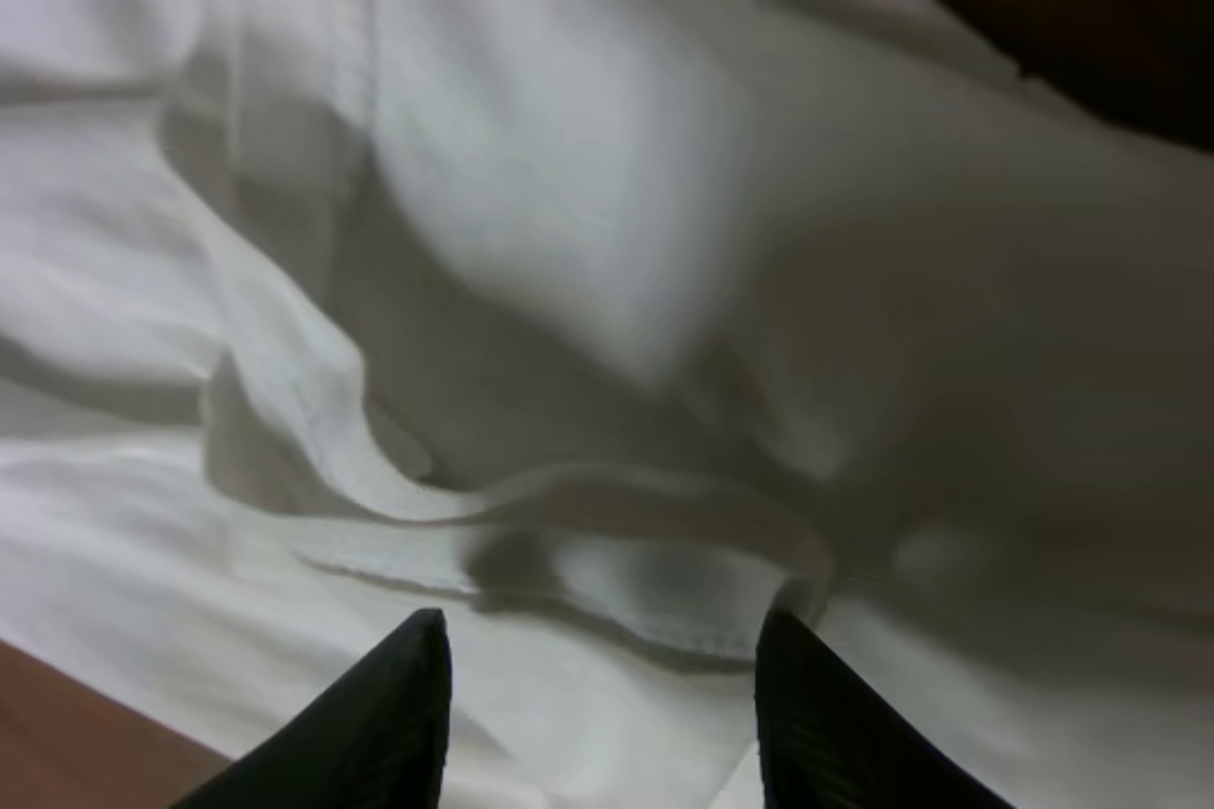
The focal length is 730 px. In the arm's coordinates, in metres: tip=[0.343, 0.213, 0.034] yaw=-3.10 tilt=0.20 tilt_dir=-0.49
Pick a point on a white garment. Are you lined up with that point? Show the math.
White garment: pixel (823, 335)
Going straight down, the gripper lands at: (629, 574)
Gap right in the image ≈ 0.026 m
Gap up in the image ≈ 0.040 m
Image right, in the arm's axes = (cos(yaw), sin(yaw)) = (cos(-3.10), sin(-3.10)) = (-0.999, -0.042)
Image up, in the arm's axes = (-sin(yaw), cos(yaw)) = (0.042, -0.999)
Move = gap right × image right + gap up × image up = 0.026 × (-0.999, -0.042) + 0.040 × (0.042, -0.999) = (-0.024, -0.041) m
New position = tip + move = (0.343, 0.213) + (-0.024, -0.041) = (0.319, 0.172) m
Distance to move = √((-0.024)² + (-0.041)²) = 0.048 m
Lined up (within 0.02 m)? 0.048 ≥ 0.02, so no
